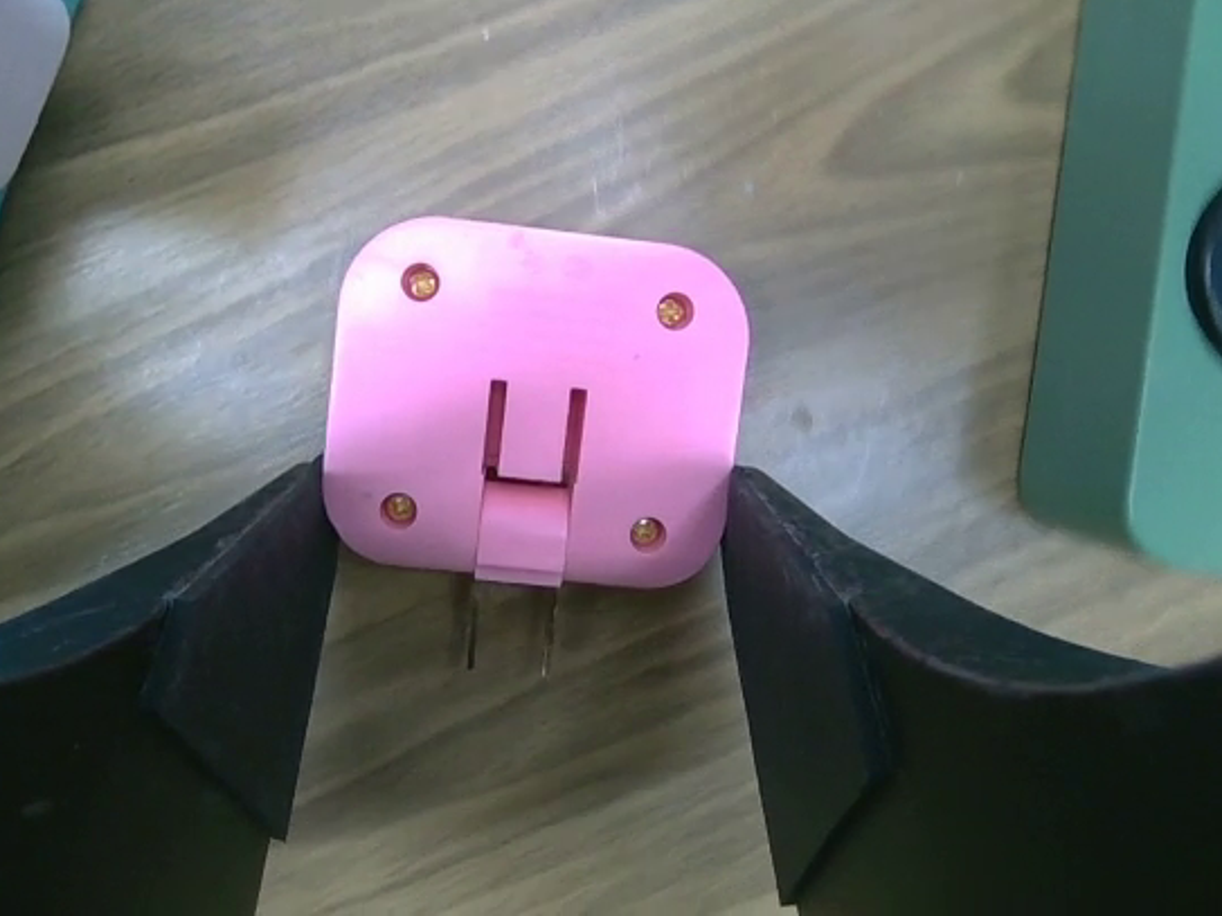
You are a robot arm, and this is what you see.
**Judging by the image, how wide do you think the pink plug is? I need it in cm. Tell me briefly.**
About 6.3 centimeters, judging by the image.

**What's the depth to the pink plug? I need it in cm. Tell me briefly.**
Close to 13.4 centimeters.

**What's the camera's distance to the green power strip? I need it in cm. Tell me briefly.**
13.1 centimeters, roughly.

